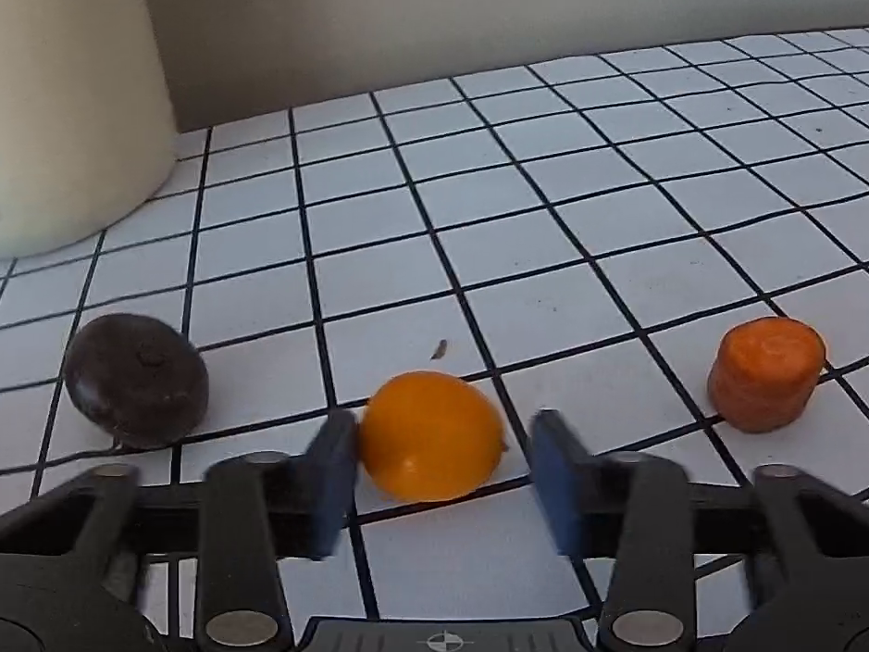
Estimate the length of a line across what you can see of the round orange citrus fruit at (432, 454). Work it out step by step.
Actual size ≈ 3.0 cm
Opposite edges: (428, 369), (435, 503)
Apparent size = √((435 − 428)² + (503 − 369)²) = 134 px
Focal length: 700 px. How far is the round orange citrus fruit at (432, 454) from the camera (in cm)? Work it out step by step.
Depth = focal length × actual size ÷ apparent size = 700 × 3.0 ÷ 134 = 15.7 cm
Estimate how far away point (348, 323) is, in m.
0.225
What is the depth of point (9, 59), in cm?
23.4
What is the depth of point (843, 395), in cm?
17.4
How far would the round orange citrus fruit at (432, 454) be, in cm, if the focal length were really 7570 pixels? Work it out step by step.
Depth = focal length × actual size ÷ apparent size = 7570 × 3.0 ÷ 134 = 169.5 cm
